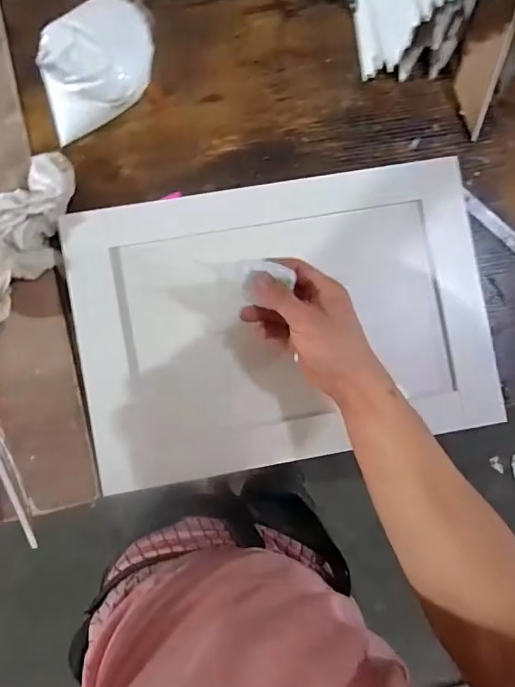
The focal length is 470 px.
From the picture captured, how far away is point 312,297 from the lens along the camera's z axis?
424mm

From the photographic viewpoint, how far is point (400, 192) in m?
0.52

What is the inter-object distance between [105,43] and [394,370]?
450mm

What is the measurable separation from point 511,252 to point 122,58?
47.1cm

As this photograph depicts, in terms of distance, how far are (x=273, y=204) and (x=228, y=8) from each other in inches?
9.01

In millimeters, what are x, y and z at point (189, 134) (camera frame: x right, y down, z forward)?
(-78, -231, 515)

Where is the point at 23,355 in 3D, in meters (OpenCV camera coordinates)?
(-0.249, 0.012, 0.482)

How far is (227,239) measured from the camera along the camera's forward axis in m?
0.51

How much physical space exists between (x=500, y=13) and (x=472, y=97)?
7.6 cm

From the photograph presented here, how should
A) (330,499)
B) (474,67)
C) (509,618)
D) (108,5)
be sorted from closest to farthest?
1. (509,618)
2. (108,5)
3. (474,67)
4. (330,499)

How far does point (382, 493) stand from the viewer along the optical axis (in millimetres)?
414

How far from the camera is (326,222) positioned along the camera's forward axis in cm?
51.8

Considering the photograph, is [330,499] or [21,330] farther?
[330,499]

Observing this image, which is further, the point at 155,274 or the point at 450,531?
the point at 155,274

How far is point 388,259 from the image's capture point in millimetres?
522

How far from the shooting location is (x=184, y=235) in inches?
19.61

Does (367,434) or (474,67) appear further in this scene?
(474,67)

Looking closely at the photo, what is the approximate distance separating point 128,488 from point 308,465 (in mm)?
373

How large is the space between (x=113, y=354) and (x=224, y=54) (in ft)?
1.15

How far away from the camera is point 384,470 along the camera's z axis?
412 millimetres

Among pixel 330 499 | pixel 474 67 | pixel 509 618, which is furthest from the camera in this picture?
pixel 330 499

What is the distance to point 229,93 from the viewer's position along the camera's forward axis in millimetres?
517

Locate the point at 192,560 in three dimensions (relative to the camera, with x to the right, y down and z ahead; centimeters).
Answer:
(-7.0, 22.4, 48.8)
